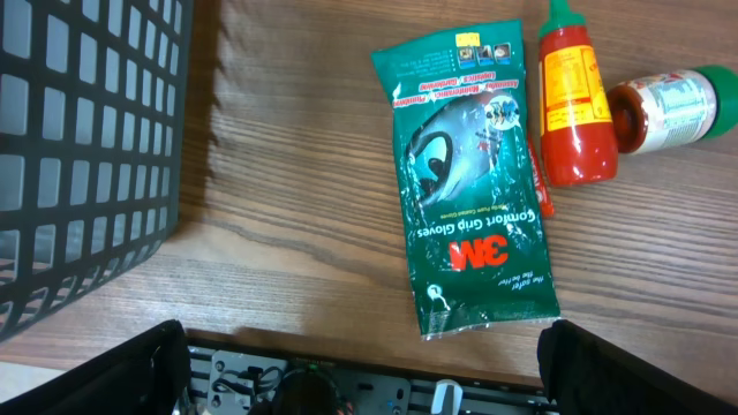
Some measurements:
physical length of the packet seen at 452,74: 0.28 m
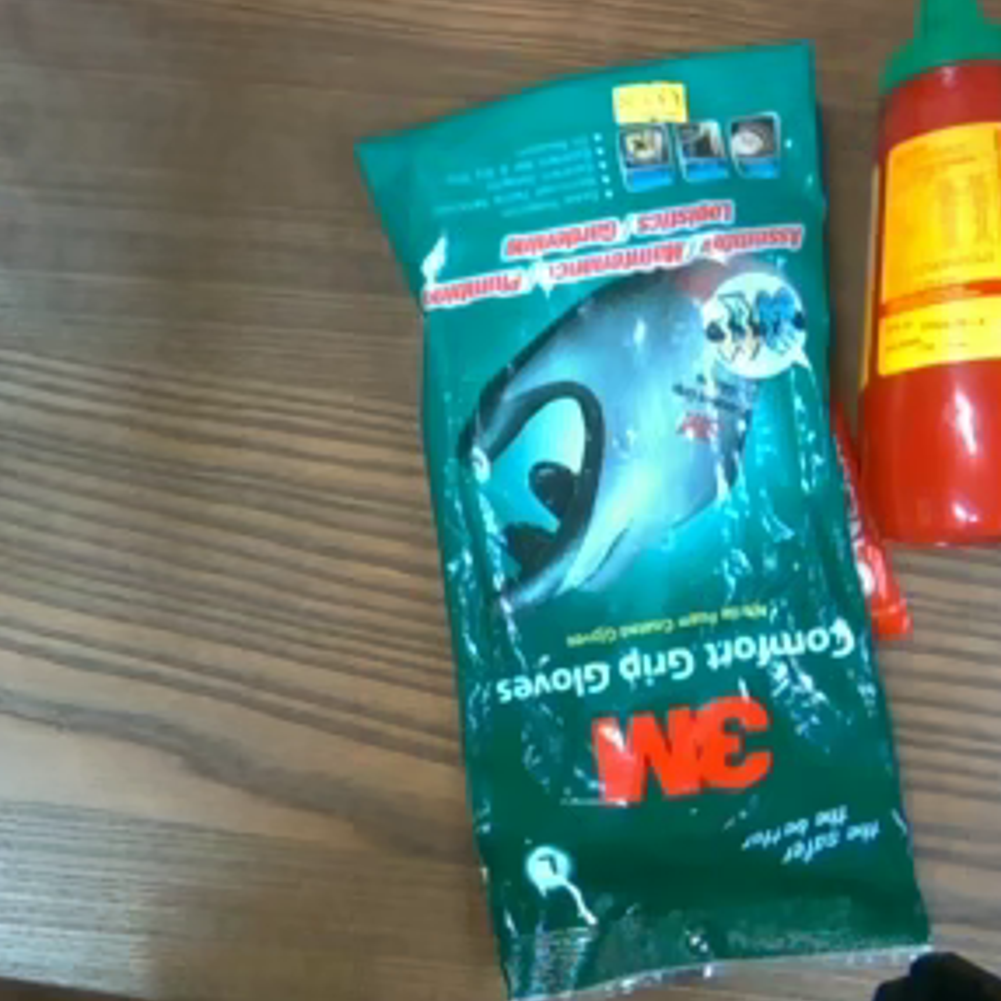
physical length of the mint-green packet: 0.28 m
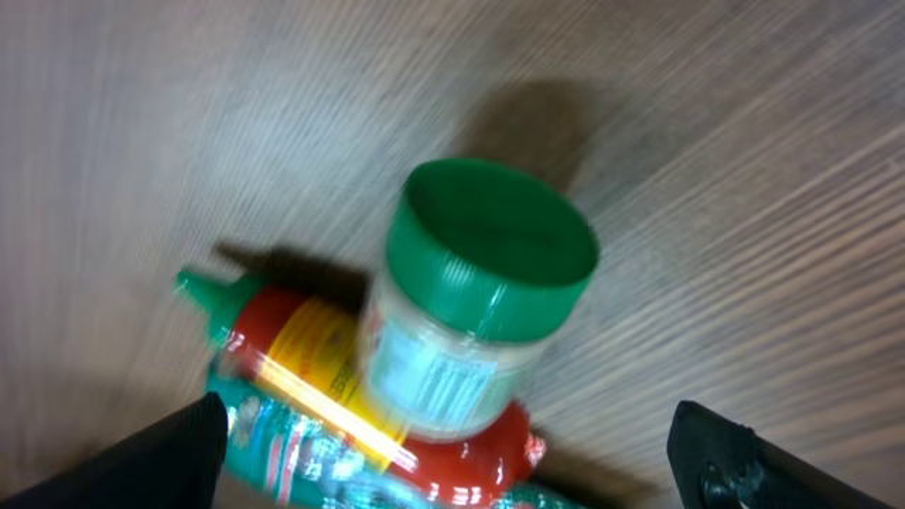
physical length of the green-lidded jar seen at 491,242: 0.09 m
